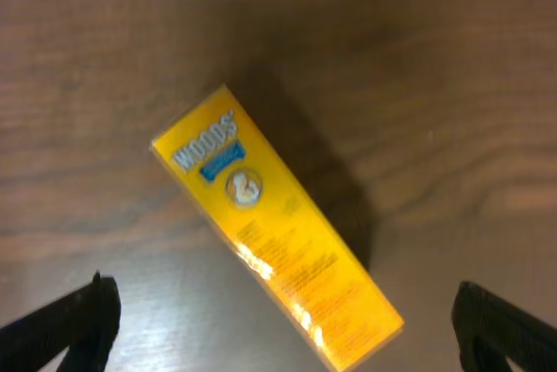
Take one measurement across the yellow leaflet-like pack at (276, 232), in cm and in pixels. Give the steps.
Actual size ≈ 13.9 cm
Edge pixels: (187, 115), (369, 353)
Size in pixels = √((369 - 187)² + (353 - 115)²) = 300 px
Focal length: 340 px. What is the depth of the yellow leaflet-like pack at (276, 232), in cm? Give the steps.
Depth = focal length × actual size / size in pixels = 340 × 13.9 / 300 = 15.8 cm
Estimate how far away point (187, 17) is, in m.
0.20
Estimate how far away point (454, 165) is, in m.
0.22
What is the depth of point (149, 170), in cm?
19.9
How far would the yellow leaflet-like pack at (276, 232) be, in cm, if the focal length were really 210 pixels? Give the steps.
Depth = focal length × actual size / size in pixels = 210 × 13.9 / 300 = 9.7 cm
